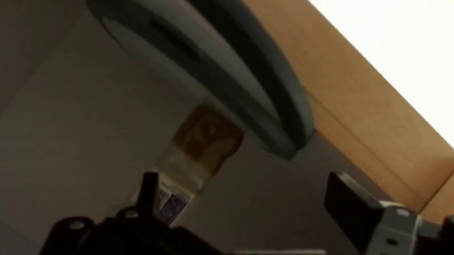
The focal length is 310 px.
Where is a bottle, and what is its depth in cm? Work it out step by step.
Pixel: (205, 141)
Opposite edges: (168, 147), (207, 180)
Apparent span = √((207 - 168)² + (180 - 147)²) = 51 px
Physical span ≈ 5.6 cm
Depth = focal length × physical span / apparent span = 310 × 5.6 / 51 = 34.0 cm
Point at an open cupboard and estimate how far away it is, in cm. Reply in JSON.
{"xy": [361, 106], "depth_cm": 24.5}
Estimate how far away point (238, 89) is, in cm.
21.6
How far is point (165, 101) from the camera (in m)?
0.478
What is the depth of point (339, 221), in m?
0.148
